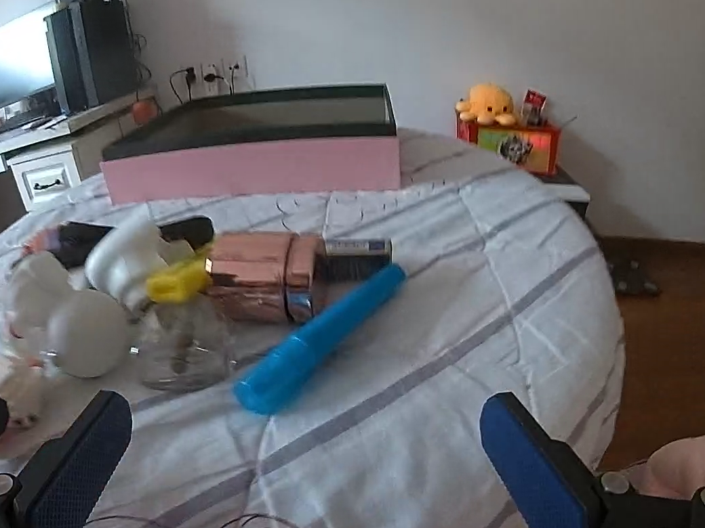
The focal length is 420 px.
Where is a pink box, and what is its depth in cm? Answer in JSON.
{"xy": [297, 163], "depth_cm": 34.5}
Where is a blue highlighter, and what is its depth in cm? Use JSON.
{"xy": [271, 386], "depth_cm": 15.7}
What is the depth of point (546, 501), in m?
0.07
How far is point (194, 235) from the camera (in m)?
0.27
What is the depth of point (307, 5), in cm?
118.6
